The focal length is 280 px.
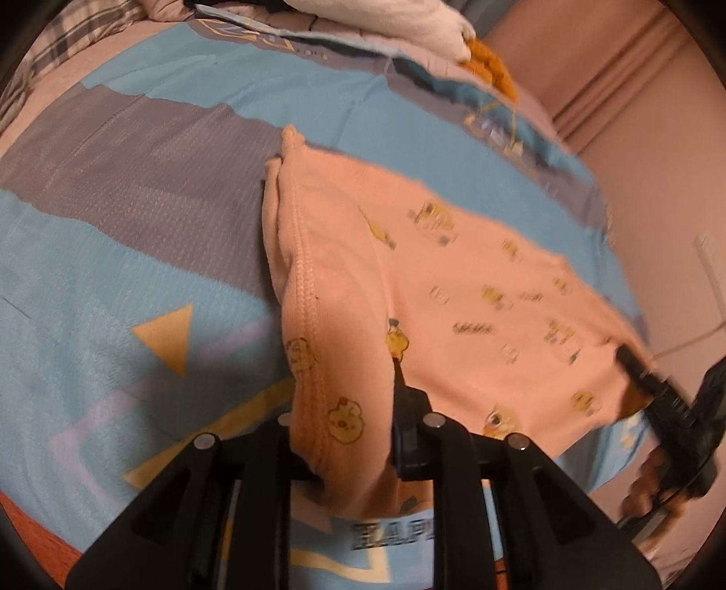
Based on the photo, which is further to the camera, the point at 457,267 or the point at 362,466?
the point at 457,267

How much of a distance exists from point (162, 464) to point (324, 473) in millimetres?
85

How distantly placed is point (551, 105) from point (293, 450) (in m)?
1.701

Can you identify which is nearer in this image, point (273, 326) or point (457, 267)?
point (273, 326)

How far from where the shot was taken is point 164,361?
106 mm

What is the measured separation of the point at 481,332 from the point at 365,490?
147 mm

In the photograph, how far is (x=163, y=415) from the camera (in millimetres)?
95

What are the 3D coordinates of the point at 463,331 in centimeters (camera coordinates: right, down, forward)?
(6.7, 2.4, 17.8)

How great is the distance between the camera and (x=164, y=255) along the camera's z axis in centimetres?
12.6

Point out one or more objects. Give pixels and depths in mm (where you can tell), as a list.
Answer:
- bedcover (113,282)
- orange garment (453,290): 193 mm

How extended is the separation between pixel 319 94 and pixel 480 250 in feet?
0.853

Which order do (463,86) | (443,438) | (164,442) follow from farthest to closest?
1. (463,86)
2. (164,442)
3. (443,438)

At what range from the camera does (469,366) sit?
0.544ft

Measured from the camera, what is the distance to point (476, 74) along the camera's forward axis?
1.747 ft

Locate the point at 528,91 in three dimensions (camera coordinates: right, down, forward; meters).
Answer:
(0.822, -1.028, 0.924)

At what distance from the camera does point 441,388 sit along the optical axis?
0.151 meters

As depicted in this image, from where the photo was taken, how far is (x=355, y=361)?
81 mm

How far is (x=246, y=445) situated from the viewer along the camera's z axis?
69 mm
